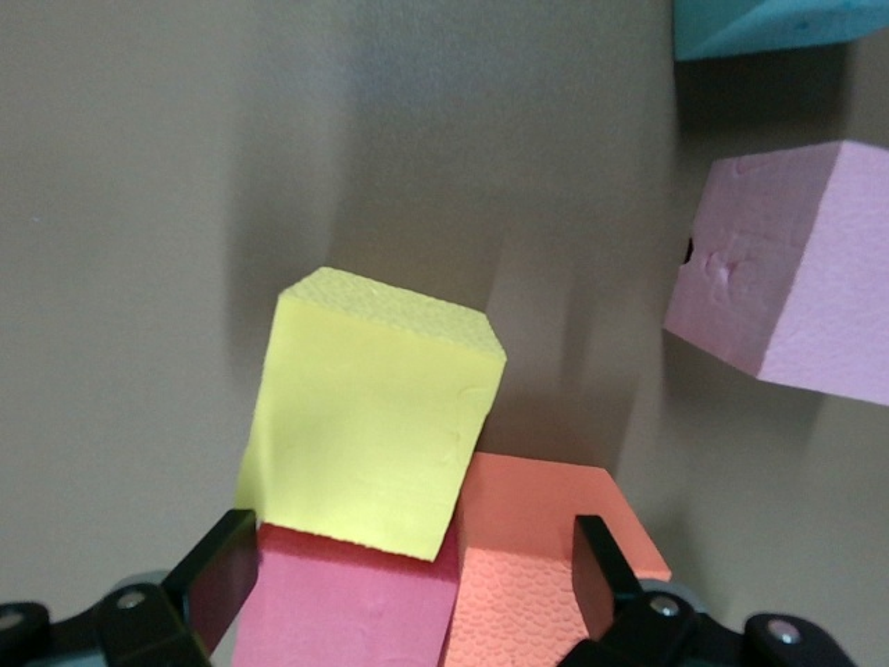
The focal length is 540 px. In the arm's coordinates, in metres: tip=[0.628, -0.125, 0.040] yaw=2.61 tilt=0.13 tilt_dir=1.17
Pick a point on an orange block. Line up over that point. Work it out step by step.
Orange block: at (517, 614)
Where the gripper would land: (415, 542)
Error right in the picture ≈ 0.030 m
Error up in the picture ≈ -0.015 m
Picture right, in the arm's axes = (cos(yaw), sin(yaw)) = (cos(2.61), sin(2.61)) = (-0.862, 0.507)
Picture up, in the arm's axes = (-sin(yaw), cos(yaw)) = (-0.507, -0.862)
Move = error right × picture right + error up × picture up = 0.030 × (-0.862, 0.507) + (-0.015) × (-0.507, -0.862) = (-0.018, 0.028) m
Goal = tip + move = (0.628, -0.125) + (-0.018, 0.028) = (0.610, -0.097) m
Length of the move = √((-0.018)² + 0.028²) = 0.033 m
Lined up before moving (within 0.02 m)? 0.033 ≥ 0.02, so no
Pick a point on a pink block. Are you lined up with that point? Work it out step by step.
Pink block: at (782, 291)
Where the gripper would land: (415, 542)
Error right in the picture ≈ 0.097 m
Error up in the picture ≈ 0.077 m
Picture right, in the arm's axes = (cos(yaw), sin(yaw)) = (cos(2.61), sin(2.61)) = (-0.862, 0.507)
Picture up, in the arm's axes = (-sin(yaw), cos(yaw)) = (-0.507, -0.862)
Move = error right × picture right + error up × picture up = 0.097 × (-0.862, 0.507) + 0.077 × (-0.507, -0.862) = (-0.123, -0.017) m
Goal = tip + move = (0.628, -0.125) + (-0.123, -0.017) = (0.505, -0.142) m
Length of the move = √((-0.123)² + (-0.017)²) = 0.124 m
Lined up (within 0.02 m)? 0.124 ≥ 0.02, so no
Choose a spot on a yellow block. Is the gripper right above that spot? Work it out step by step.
Yellow block: at (381, 374)
Where the gripper would land: (415, 542)
Error right in the picture ≈ -0.006 m
Error up in the picture ≈ 0.058 m
Picture right, in the arm's axes = (cos(yaw), sin(yaw)) = (cos(2.61), sin(2.61)) = (-0.862, 0.507)
Picture up, in the arm's axes = (-sin(yaw), cos(yaw)) = (-0.507, -0.862)
Move = error right × picture right + error up × picture up = -0.006 × (-0.862, 0.507) + 0.058 × (-0.507, -0.862) = (-0.024, -0.053) m
Goal = tip + move = (0.628, -0.125) + (-0.024, -0.053) = (0.604, -0.178) m
Length of the move = √((-0.024)² + (-0.053)²) = 0.058 m
Lined up (within 0.02 m)? 0.058 ≥ 0.02, so no
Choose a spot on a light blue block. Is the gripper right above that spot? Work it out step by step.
Light blue block: at (714, 28)
Where the gripper would land: (415, 542)
Error right in the picture ≈ 0.089 m
Error up in the picture ≈ 0.148 m
Picture right, in the arm's axes = (cos(yaw), sin(yaw)) = (cos(2.61), sin(2.61)) = (-0.862, 0.507)
Picture up, in the arm's axes = (-sin(yaw), cos(yaw)) = (-0.507, -0.862)
Move = error right × picture right + error up × picture up = 0.089 × (-0.862, 0.507) + 0.148 × (-0.507, -0.862) = (-0.152, -0.082) m
Goal = tip + move = (0.628, -0.125) + (-0.152, -0.082) = (0.476, -0.207) m
Length of the move = √((-0.152)² + (-0.082)²) = 0.173 m
Lined up (within 0.02 m)? 0.173 ≥ 0.02, so no
